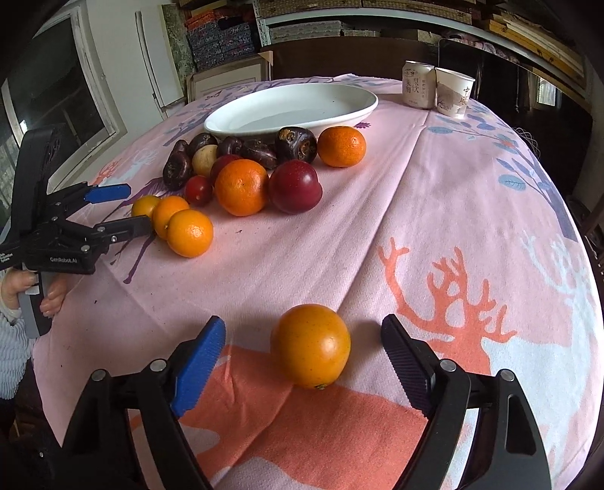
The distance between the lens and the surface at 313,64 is 35 inches.
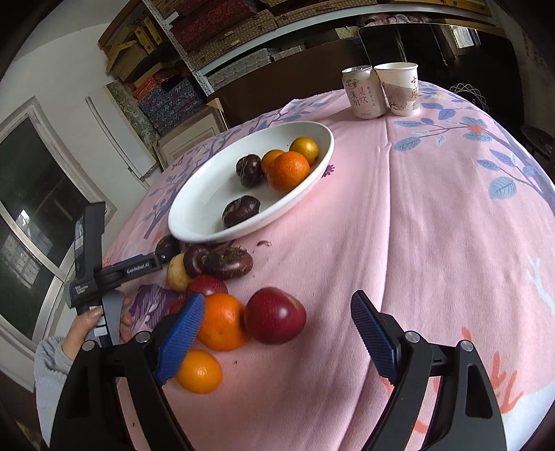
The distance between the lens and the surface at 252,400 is 5 inches.
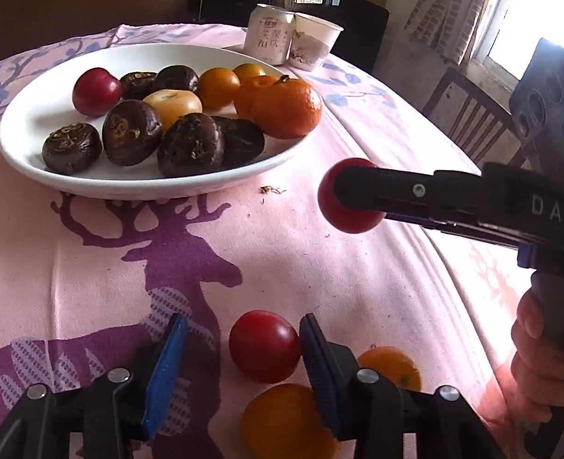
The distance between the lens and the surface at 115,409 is 2 inches.
